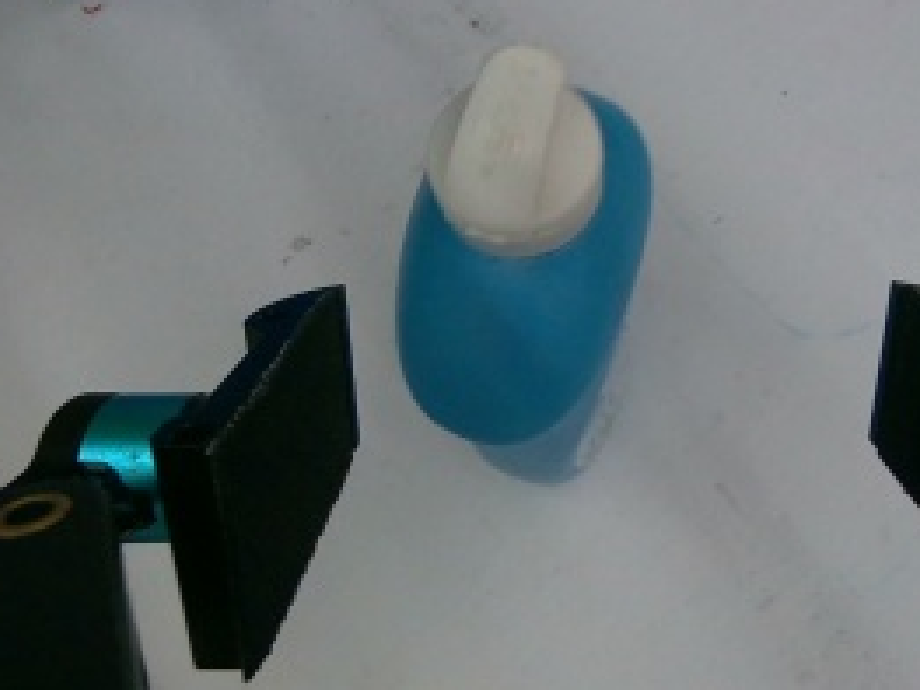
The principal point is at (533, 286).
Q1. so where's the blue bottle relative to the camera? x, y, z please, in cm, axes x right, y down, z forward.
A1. (-0.1, -1.1, 14.1)

